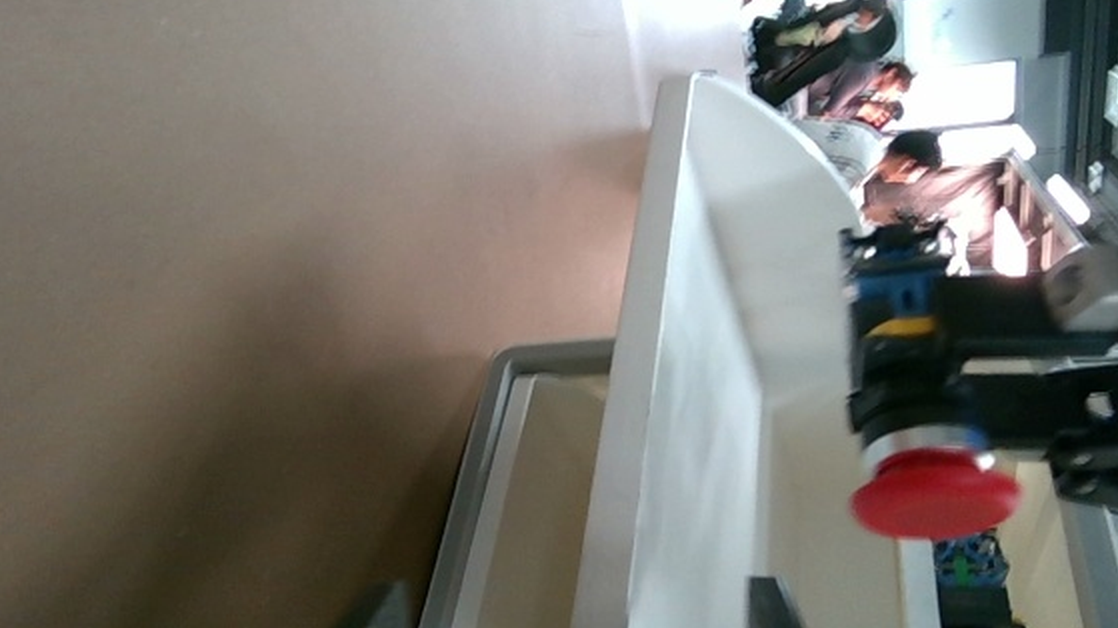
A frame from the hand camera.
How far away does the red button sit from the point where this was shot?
About 17.5 cm from the camera.

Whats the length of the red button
It measures roughly 3.6 cm.

